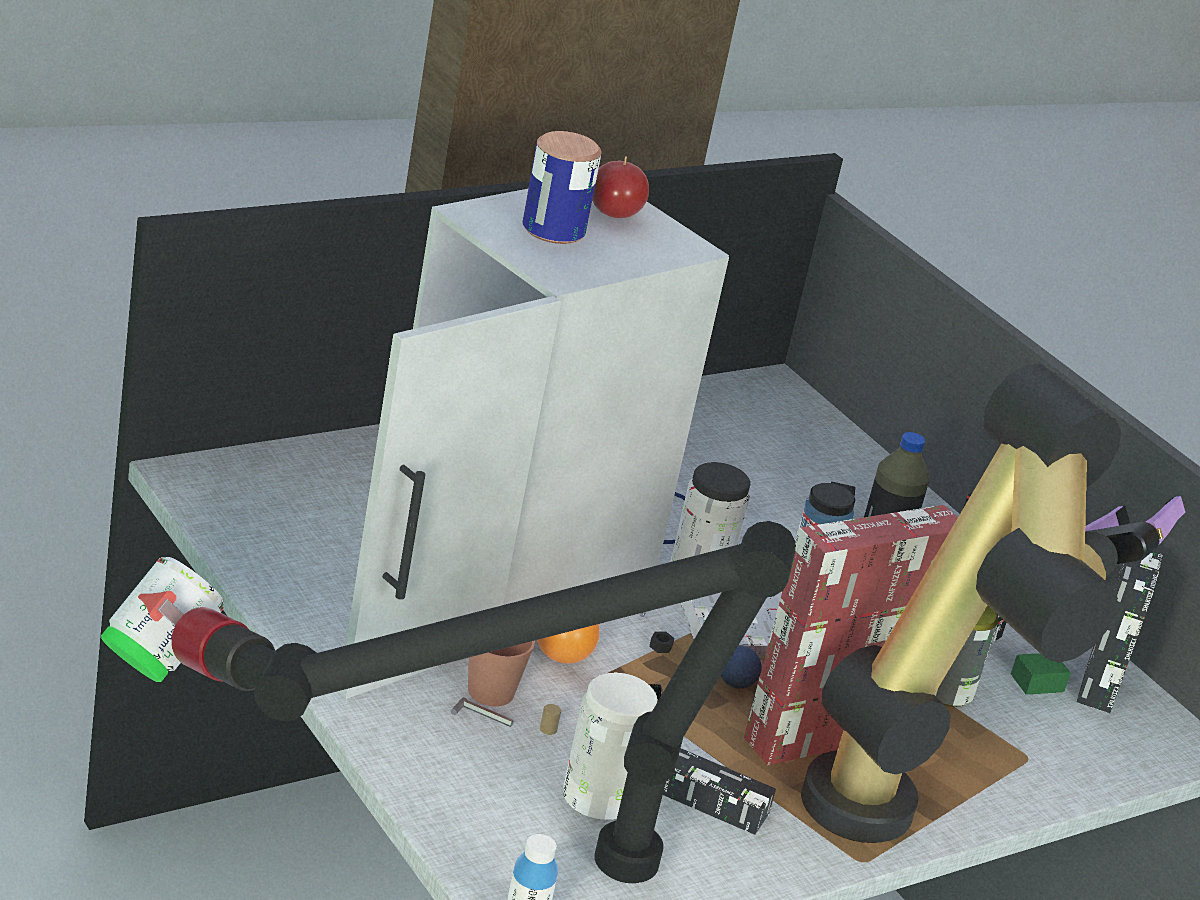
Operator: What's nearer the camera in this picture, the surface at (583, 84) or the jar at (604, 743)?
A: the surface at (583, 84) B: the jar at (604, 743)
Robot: B: the jar at (604, 743)
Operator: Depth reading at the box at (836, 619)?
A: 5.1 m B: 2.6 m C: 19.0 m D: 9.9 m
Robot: B: 2.6 m
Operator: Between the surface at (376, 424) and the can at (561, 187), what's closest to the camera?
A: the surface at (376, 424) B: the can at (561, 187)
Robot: B: the can at (561, 187)
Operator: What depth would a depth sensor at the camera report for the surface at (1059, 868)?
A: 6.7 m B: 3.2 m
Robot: B: 3.2 m
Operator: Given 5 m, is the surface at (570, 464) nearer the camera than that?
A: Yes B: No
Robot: A: Yes
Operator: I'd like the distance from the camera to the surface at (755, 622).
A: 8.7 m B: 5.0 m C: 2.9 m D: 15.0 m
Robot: C: 2.9 m
